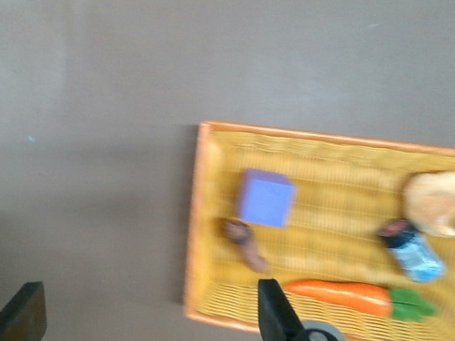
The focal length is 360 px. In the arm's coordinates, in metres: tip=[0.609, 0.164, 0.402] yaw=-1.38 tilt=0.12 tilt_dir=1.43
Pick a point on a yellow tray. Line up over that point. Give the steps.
Yellow tray: at (348, 179)
Going straight down, the gripper lands at: (196, 172)
Offset right in the image ≈ 0.222 m
Offset up in the image ≈ -0.009 m
Image right, in the arm's axes = (cos(yaw), sin(yaw)) = (cos(-1.38), sin(-1.38)) = (0.190, -0.982)
Image up, in the arm's axes = (-sin(yaw), cos(yaw)) = (0.982, 0.190)
Move = offset right × image right + offset up × image up = 0.222 × (0.190, -0.982) + (-0.009) × (0.982, 0.190) = (0.033, -0.220) m
Goal = tip + move = (0.609, 0.164) + (0.033, -0.220) = (0.642, -0.056) m
Distance to move = √(0.033² + (-0.220)²) = 0.222 m
Lined up to begin with (within 0.02 m)? 0.222 ≥ 0.02, so no
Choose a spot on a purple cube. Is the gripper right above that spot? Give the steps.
Purple cube: at (265, 199)
Going straight down, the gripper lands at: (196, 172)
Offset right in the image ≈ 0.095 m
Offset up in the image ≈ -0.027 m
Image right, in the arm's axes = (cos(yaw), sin(yaw)) = (cos(-1.38), sin(-1.38)) = (0.190, -0.982)
Image up, in the arm's axes = (-sin(yaw), cos(yaw)) = (0.982, 0.190)
Move = offset right × image right + offset up × image up = 0.095 × (0.190, -0.982) + (-0.027) × (0.982, 0.190) = (-0.008, -0.098) m
Goal = tip + move = (0.609, 0.164) + (-0.008, -0.098) = (0.601, 0.066) m
Distance to move = √((-0.008)² + (-0.098)²) = 0.098 m
Lined up (within 0.02 m)? 0.098 ≥ 0.02, so no
